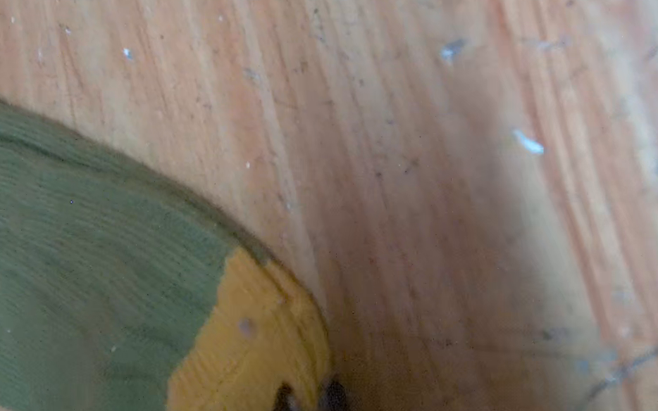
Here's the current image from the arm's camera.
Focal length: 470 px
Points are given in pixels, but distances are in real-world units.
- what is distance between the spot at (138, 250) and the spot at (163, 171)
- 0.021 meters.
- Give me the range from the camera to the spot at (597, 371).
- 0.079 meters.
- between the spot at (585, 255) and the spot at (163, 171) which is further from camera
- The spot at (163, 171).
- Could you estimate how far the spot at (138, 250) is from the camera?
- 0.124 meters.
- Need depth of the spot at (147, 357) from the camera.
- 0.124 meters.
